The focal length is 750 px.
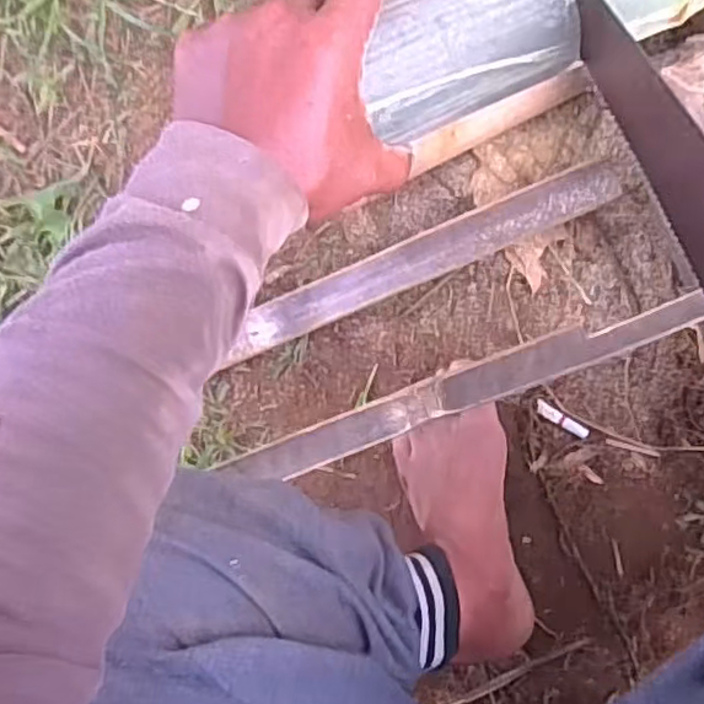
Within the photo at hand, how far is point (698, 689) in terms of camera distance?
0.385m

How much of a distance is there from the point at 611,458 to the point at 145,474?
392 millimetres

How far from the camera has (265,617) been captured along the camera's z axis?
40.2cm

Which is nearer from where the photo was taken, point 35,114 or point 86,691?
point 86,691

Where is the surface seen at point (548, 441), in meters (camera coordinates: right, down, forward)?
(0.157, 0.072, 0.574)

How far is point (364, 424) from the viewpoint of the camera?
0.511 metres

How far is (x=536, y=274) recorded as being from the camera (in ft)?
1.911

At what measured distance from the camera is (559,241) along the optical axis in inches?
22.75

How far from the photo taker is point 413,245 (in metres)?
0.591

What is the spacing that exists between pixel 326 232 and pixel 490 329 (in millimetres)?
157

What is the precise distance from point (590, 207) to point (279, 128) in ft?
0.979

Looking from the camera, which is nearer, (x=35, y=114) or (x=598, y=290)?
(x=598, y=290)

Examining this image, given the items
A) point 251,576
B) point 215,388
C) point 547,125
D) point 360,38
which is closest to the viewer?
point 360,38

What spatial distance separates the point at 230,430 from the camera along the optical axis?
64.4cm

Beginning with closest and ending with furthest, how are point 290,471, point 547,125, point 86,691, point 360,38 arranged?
1. point 86,691
2. point 360,38
3. point 290,471
4. point 547,125

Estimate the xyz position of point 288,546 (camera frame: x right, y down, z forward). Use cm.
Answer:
(-3.5, 11.3, 43.6)

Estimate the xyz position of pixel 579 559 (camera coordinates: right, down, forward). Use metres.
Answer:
(0.182, 0.165, 0.570)

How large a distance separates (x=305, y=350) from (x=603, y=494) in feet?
0.883

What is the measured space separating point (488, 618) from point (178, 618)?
0.241 metres

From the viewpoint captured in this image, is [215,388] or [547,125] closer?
[547,125]

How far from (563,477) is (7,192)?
548 mm

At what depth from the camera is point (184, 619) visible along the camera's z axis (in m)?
0.366

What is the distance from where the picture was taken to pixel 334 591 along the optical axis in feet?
1.445
